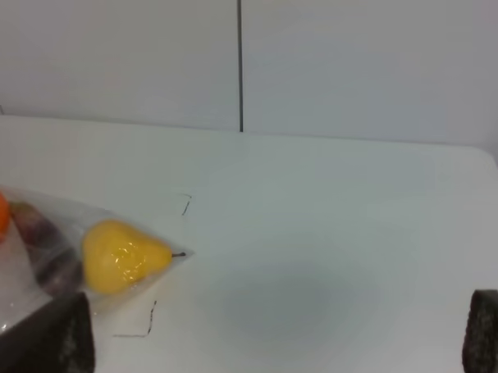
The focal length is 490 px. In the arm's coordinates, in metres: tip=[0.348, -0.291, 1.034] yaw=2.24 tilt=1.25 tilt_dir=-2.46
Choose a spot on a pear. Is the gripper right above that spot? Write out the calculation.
Pear: at (122, 257)
Going straight down, the gripper lands: below the image
Error right in the image ≈ -0.157 m
Error up in the image ≈ 0.279 m
Image right, in the arm's axes = (cos(yaw), sin(yaw)) = (cos(2.24), sin(2.24)) = (-0.620, 0.784)
Image up, in the arm's axes = (-sin(yaw), cos(yaw)) = (-0.784, -0.620)
Move = error right × image right + error up × image up = -0.157 × (-0.620, 0.784) + 0.279 × (-0.784, -0.620) = (-0.121, -0.296) m
Target = tip + move = (0.348, -0.291) + (-0.121, -0.296) = (0.227, -0.587) m
Length of the move = √((-0.121)² + (-0.296)²) = 0.320 m
Lined up (within 0.02 m)? 0.320 ≥ 0.02, so no
